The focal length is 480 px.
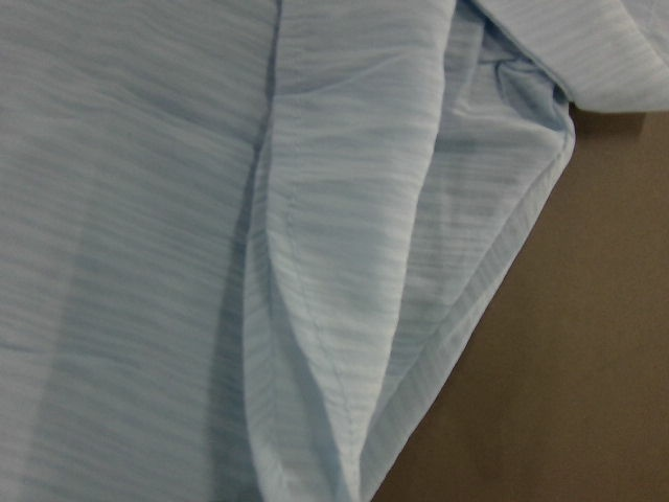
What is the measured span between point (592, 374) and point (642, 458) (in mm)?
34

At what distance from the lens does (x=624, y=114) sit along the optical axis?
0.18 m

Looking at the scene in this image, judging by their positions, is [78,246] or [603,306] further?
[603,306]

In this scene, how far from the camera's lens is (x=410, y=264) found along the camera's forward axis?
162mm

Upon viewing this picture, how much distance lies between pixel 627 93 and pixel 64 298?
20.4 cm

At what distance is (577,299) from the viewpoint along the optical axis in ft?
0.57

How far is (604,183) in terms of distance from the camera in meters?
0.18

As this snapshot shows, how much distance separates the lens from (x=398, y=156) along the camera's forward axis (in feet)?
0.53

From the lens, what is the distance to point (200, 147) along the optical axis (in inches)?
6.23

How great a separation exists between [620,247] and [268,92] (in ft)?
0.46

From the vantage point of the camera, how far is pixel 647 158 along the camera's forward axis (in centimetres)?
18.5

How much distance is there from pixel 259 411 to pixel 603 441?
0.395 feet

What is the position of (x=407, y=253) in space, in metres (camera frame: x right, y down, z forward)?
(0.024, 0.001, 0.160)

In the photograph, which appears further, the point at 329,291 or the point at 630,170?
the point at 630,170

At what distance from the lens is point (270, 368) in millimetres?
150

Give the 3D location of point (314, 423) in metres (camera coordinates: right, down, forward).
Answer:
(-0.007, 0.053, 0.147)

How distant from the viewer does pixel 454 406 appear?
0.16m

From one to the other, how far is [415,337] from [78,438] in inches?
4.25

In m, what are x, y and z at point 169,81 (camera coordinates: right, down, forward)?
(-0.055, -0.055, 0.159)

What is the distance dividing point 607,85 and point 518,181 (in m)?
0.05

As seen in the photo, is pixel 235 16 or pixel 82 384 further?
pixel 235 16
